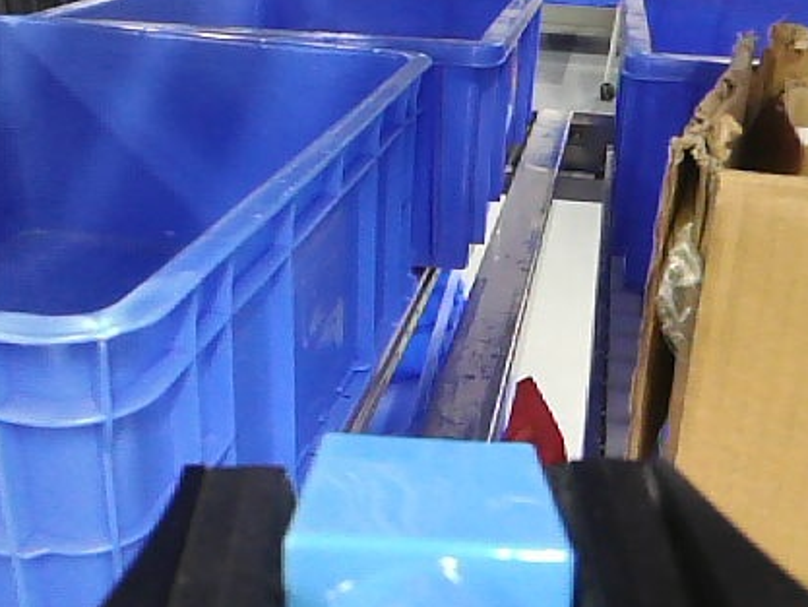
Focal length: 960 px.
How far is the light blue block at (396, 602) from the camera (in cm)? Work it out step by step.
Physical size ≈ 2.8 cm
Opposite edges: (285, 602), (572, 602)
Size in pixels = 572 − 285 = 287 px
Depth = focal length × physical size ÷ size in pixels = 960 × 2.8 ÷ 287 = 9.4 cm
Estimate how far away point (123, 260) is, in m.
0.69
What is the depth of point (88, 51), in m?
0.67
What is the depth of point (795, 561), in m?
0.34
